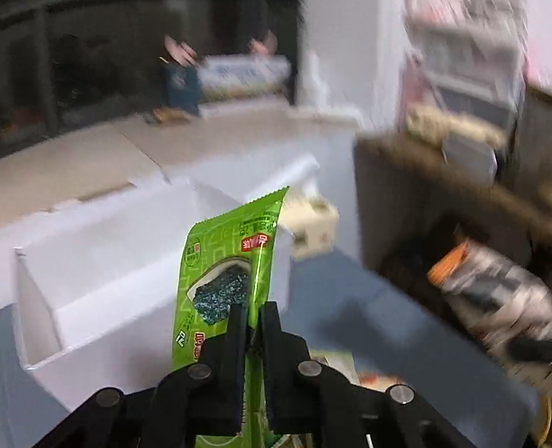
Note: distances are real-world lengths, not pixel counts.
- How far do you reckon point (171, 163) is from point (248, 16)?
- 79.8 cm
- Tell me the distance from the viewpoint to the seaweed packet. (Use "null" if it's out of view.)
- 13.3 cm
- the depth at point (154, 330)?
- 22.3 cm
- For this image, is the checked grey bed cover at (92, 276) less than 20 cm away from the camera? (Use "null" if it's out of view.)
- null
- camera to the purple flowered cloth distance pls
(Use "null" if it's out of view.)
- null
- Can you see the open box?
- yep
